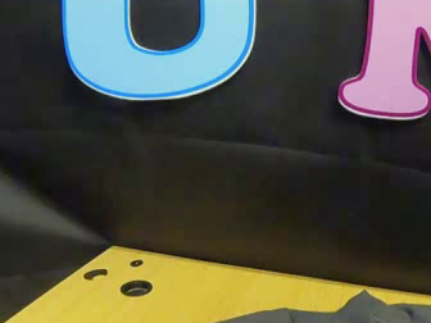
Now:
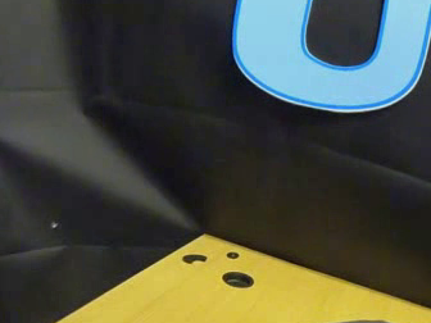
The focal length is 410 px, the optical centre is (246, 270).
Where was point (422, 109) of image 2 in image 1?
[269, 73]
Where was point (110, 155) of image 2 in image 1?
[1, 187]
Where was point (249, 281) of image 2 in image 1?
[148, 287]
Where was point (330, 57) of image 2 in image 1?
[159, 43]
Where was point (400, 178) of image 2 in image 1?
[268, 152]
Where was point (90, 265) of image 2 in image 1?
[9, 296]
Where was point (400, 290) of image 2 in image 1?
[317, 270]
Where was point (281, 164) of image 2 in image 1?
[148, 163]
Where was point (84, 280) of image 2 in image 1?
[7, 311]
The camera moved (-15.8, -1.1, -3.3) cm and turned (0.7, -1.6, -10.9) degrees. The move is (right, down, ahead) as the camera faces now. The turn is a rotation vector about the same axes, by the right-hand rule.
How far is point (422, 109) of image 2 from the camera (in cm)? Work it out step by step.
In image 1: (269, 73)
Lens distortion: too large to triangulate
Depth ~ 51.2 cm
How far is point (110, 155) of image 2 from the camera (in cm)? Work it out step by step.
In image 1: (1, 187)
Lens distortion: too large to triangulate
Depth ~ 74.6 cm
